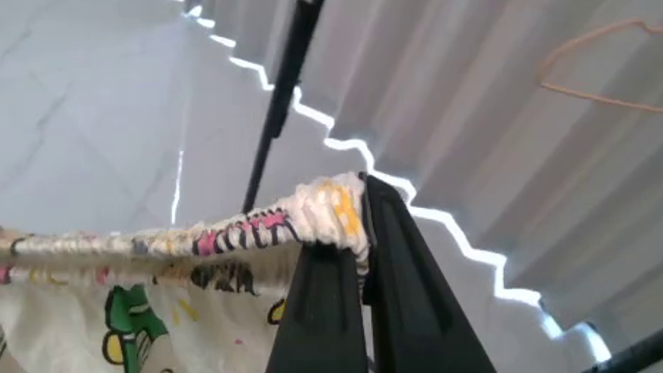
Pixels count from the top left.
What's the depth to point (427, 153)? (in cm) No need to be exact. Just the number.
152
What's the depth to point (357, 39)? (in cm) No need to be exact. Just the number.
144
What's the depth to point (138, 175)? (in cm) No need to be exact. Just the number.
134
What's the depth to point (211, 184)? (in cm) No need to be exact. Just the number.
141
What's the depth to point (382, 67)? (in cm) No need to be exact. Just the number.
143
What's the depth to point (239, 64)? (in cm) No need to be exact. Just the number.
180
